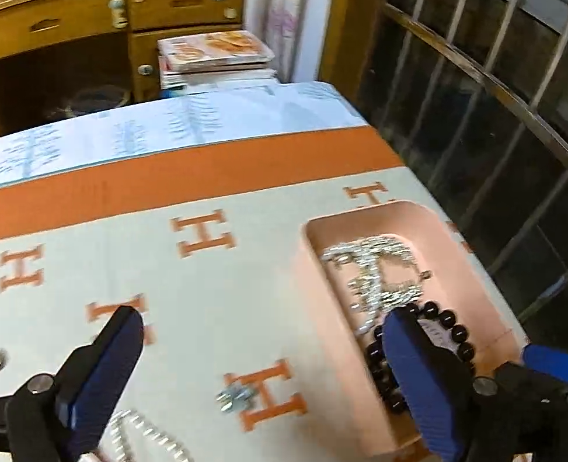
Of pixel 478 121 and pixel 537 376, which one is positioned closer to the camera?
pixel 537 376

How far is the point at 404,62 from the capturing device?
2.427 feet

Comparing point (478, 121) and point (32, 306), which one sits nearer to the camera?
point (32, 306)

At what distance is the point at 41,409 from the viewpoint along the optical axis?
59 millimetres

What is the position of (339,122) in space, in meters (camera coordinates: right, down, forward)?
(0.074, -0.140, 0.450)

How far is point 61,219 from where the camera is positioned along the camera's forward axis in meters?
0.296

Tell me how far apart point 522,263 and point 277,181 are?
0.498 metres

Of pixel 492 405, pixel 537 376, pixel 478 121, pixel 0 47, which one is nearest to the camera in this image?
pixel 492 405

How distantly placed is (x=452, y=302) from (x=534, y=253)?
37.3 cm

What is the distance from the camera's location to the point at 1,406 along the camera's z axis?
0.059 metres

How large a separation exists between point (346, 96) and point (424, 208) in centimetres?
74.7

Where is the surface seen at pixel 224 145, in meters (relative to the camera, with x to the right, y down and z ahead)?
(-0.066, -0.095, 0.388)

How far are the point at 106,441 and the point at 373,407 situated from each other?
0.176 metres

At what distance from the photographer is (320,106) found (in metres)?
0.466

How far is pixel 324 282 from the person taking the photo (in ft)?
0.783

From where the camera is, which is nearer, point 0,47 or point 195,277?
point 195,277

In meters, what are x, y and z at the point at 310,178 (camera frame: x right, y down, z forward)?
(0.028, -0.055, 0.372)

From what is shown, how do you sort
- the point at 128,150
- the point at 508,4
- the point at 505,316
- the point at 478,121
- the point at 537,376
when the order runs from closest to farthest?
the point at 537,376 → the point at 505,316 → the point at 128,150 → the point at 508,4 → the point at 478,121

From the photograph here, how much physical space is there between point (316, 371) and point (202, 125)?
0.999 ft

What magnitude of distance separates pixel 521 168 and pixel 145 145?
58.9cm

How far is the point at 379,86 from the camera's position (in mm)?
864

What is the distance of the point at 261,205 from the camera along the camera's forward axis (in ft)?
1.110

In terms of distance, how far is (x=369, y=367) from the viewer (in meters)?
0.245
